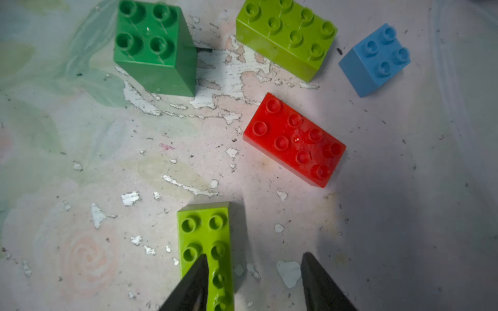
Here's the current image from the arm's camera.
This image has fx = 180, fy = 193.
[request] In photo terms, if a rope tied to the green brick at x=154, y=48 is pulled leftwards, does the green brick at x=154, y=48 move away from the centre or toward the centre?
[reply] away from the centre
[request] If the robot must leave behind whichever item appears nearer the bottom of the photo, which of the lime brick at x=203, y=219 or the green brick at x=154, y=48 does it take?
[reply] the green brick
[request] From the camera's view, if a tape measure were pulled out from the green brick at x=154, y=48 to reach the gripper, which way would it extend, right or left?
[reply] right
